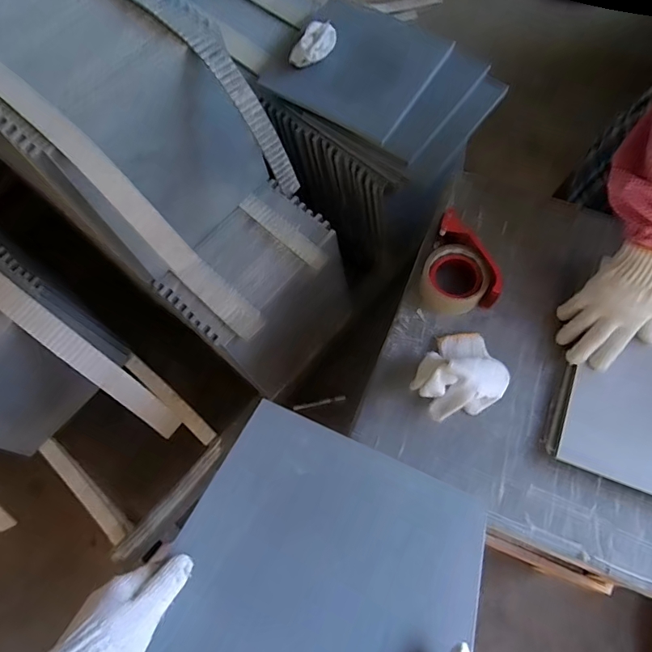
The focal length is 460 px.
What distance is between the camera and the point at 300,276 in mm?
863

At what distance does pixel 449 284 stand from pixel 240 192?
1.477ft

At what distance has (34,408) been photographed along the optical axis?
1021mm

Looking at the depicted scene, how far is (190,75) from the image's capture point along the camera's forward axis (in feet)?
2.172

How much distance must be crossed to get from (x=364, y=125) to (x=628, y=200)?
0.519 metres

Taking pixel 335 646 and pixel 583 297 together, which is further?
pixel 583 297

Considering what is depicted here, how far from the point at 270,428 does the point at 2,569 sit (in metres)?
1.013

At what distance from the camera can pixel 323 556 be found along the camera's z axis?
484 mm

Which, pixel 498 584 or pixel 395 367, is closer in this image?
pixel 395 367

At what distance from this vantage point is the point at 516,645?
1041 mm

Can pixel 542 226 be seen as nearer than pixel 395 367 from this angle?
No

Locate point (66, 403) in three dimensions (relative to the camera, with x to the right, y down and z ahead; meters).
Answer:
(-0.599, 0.178, 1.063)

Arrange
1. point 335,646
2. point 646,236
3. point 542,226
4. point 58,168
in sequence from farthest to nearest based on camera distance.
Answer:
point 542,226 → point 58,168 → point 646,236 → point 335,646

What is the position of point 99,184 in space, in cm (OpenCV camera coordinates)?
(-27.6, -17.2, 56.2)

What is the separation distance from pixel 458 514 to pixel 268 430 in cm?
24.1

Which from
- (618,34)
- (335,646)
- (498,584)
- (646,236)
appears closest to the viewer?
(335,646)

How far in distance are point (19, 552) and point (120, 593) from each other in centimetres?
98.8

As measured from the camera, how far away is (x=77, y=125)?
0.592 meters

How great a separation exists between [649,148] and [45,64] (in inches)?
29.85

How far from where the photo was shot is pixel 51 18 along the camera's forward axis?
2.143ft

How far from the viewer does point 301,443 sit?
0.563 metres

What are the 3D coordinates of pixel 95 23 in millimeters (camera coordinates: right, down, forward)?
(-326, -426, 649)

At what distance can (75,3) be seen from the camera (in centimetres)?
66.2
